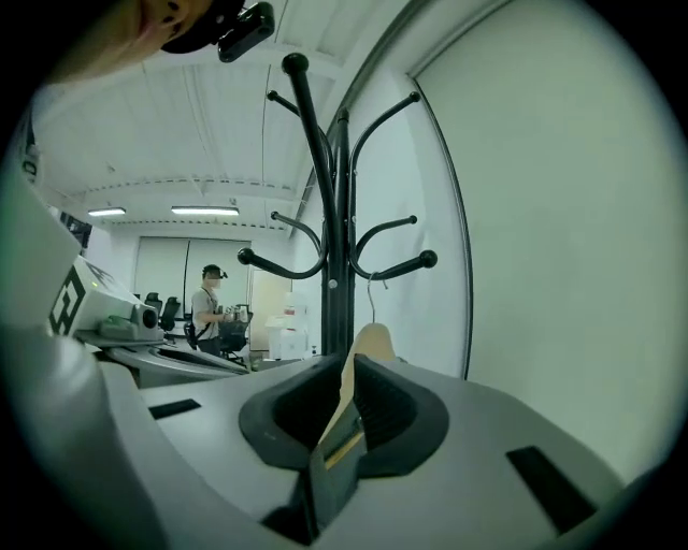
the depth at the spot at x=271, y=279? That's 3.58 m.
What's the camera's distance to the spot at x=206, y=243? It's about 3.34 m away.
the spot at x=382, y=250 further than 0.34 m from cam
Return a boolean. True
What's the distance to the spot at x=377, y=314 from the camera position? That's 0.56 m.
